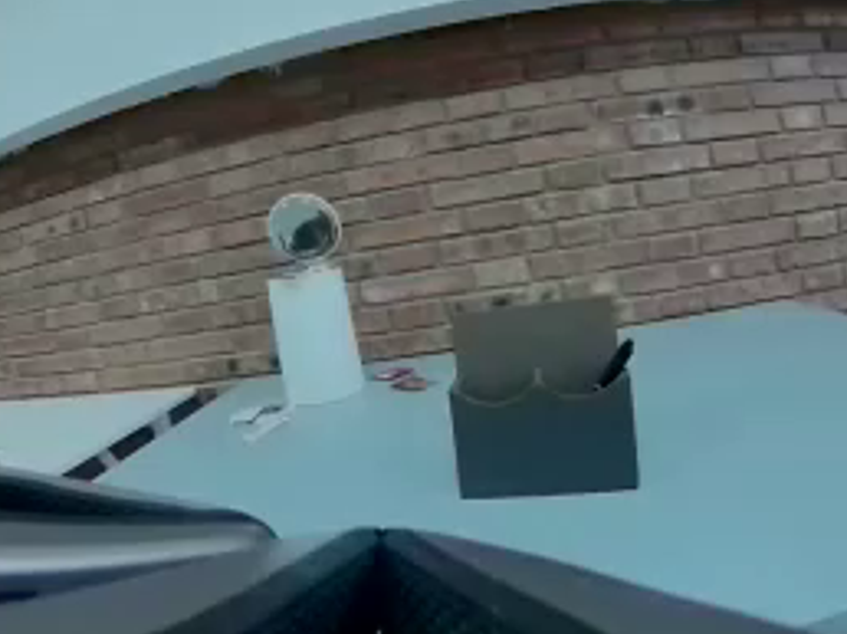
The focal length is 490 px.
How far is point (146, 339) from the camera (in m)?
1.09
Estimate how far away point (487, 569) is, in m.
0.08
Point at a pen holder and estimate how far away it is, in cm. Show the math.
Pixel: (546, 395)
Endpoints: (450, 402), (630, 392)
Span in pixels = sqrt((630 - 450)^2 + (402 - 392)^2) = 180 px
Physical span ≈ 15.2 cm
Distance from the camera = focal length * physical span / span in pixels = 490 * 15.2 / 180 = 41.4 cm
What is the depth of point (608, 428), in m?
0.38
